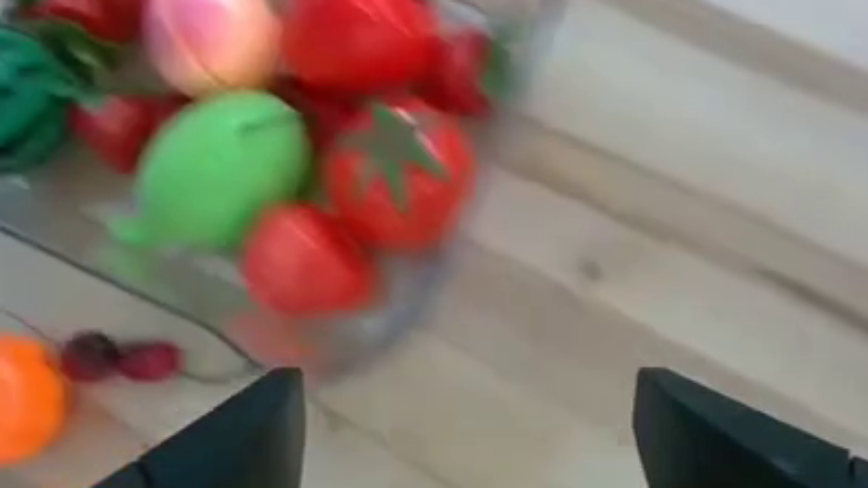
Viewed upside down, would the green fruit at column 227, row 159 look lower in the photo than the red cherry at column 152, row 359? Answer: Yes
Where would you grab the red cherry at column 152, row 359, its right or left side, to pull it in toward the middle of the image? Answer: Right
